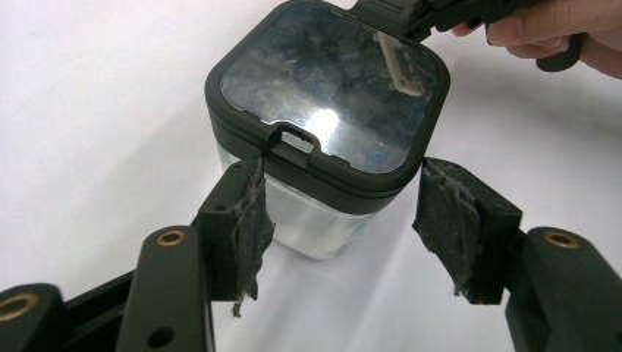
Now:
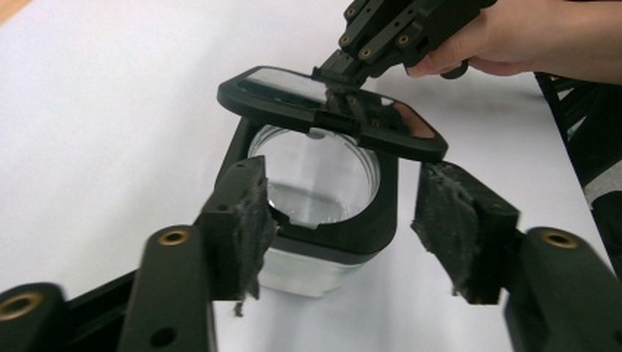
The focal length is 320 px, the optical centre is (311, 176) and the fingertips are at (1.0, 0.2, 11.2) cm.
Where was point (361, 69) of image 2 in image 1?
[427, 14]
